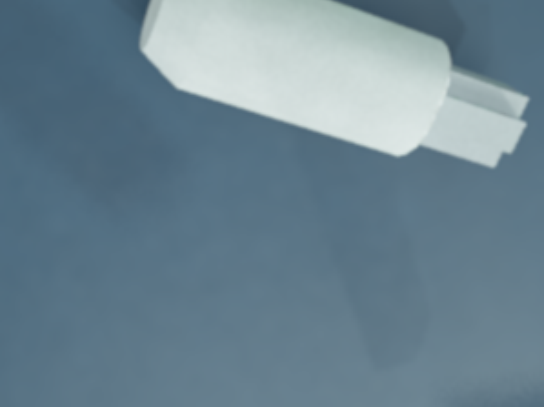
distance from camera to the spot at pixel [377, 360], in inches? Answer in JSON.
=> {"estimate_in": 6.1}
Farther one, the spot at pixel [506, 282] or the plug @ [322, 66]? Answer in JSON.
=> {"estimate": "spot at pixel [506, 282]"}
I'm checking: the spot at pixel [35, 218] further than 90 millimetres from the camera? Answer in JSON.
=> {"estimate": true}
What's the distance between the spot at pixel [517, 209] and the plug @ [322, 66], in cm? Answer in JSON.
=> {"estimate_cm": 5.3}
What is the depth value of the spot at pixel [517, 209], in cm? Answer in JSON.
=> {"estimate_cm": 14.8}
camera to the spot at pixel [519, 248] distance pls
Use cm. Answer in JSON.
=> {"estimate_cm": 15.2}
